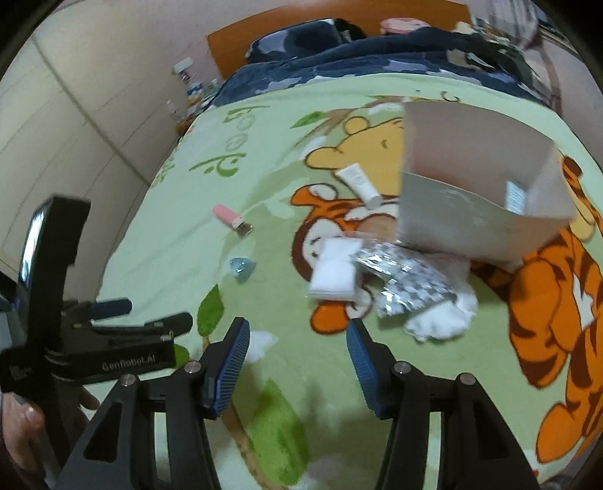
Operator: Tell me the distance from the viewpoint to the spot at pixel (485, 341). Give it in cm. Reply in plain English.
Robot: Maybe 20.4 cm.
Operator: What's the depth to the spot at pixel (365, 273) (cm)? Reply in plain English.
Robot: The camera is 30.2 cm from the spot at pixel (365, 273).
Operator: Distance between the spot at pixel (170, 207) and the spot at pixel (365, 273) please
Give it in cm. Reply in plain English.
Robot: 50.6 cm or so.
Operator: How far is the spot at pixel (485, 341) located from the spot at pixel (413, 260) (cm)? Reply in plain English.
Robot: approx 14.7 cm
Operator: Tell me the distance from the viewpoint to the spot at pixel (482, 351). Give it in cm. Reply in plain English.
Robot: The spot at pixel (482, 351) sits about 19.9 cm away.
Operator: Give the depth of the spot at pixel (170, 207) relative to the camera. Give it in cm. Reply in plain English.
Robot: It's about 53.0 cm away.
